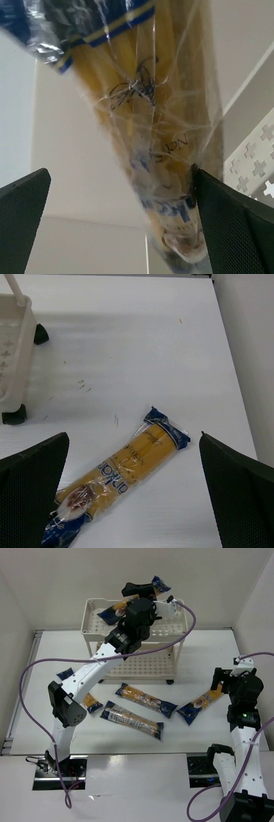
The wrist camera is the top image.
<question>Based on this photo, what's the distance between the pasta packet at (163,115) and the spot at pixel (187,205)? (Unit: centimetres)</question>
<answer>about 5.5 cm</answer>
<question>distance from camera to the spot at pixel (211,184)? (Unit: centimetres)</question>
<answer>about 11.5 cm</answer>
<question>Roughly how much farther back than the spot at pixel (166,92) is the spot at pixel (259,140)? (Unit: centimetres)</question>
<answer>about 8.8 cm</answer>
